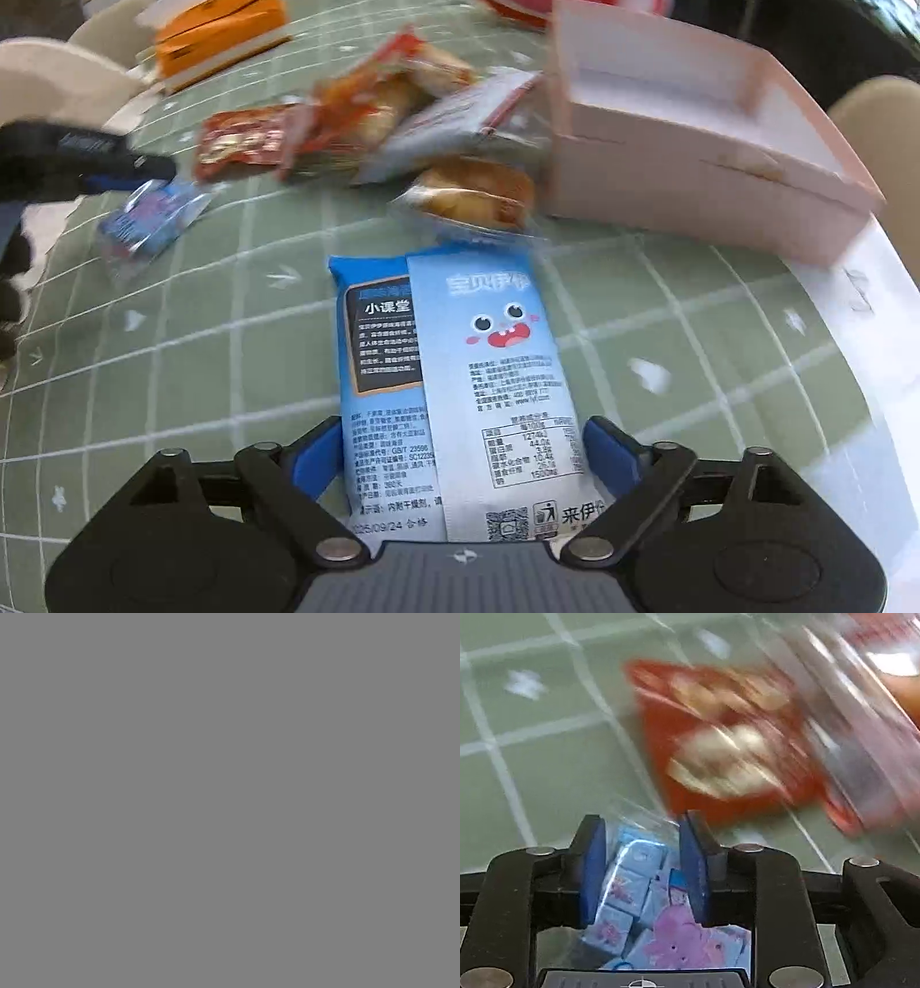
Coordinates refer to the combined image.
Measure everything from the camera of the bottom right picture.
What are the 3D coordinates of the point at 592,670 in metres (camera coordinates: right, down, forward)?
(-0.042, -0.056, 0.221)

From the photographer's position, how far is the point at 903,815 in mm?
208

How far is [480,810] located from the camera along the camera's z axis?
0.172 m

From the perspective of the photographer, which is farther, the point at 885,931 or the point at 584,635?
the point at 584,635

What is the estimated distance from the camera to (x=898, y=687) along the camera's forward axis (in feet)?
0.725

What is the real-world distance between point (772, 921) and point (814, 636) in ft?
0.639

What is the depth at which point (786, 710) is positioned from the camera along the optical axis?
0.226m

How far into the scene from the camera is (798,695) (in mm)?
230

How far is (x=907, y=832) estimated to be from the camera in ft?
0.746

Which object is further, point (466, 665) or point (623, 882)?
point (466, 665)

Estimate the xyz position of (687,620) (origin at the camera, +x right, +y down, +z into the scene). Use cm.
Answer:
(-0.1, -9.1, 25.8)

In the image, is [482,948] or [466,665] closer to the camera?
[482,948]

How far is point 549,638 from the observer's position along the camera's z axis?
22.4cm

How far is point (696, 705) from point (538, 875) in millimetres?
128

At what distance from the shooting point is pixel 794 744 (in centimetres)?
22.0

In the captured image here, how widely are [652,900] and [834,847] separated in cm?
9.9

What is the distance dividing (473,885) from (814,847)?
14.7cm

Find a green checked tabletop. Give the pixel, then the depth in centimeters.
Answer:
(470, 630), 21.1 centimeters
